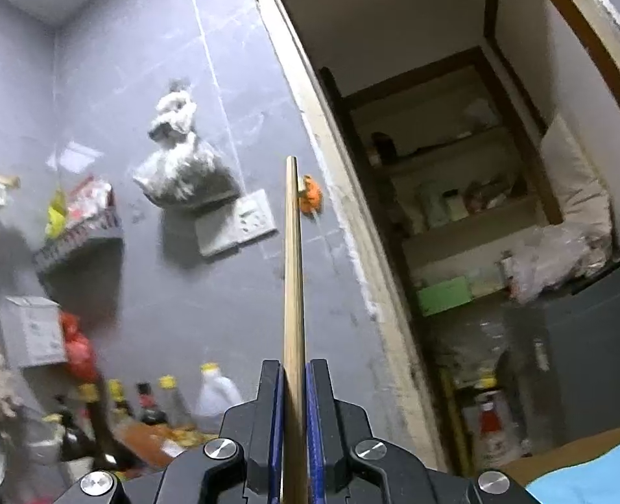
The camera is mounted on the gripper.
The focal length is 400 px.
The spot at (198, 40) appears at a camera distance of 0.877 metres.
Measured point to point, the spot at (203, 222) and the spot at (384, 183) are 1.336 metres apart.
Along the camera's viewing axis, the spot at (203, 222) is 0.805 metres out.
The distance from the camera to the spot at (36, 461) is 0.637 metres.
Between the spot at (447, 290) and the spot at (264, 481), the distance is 1.801 metres.
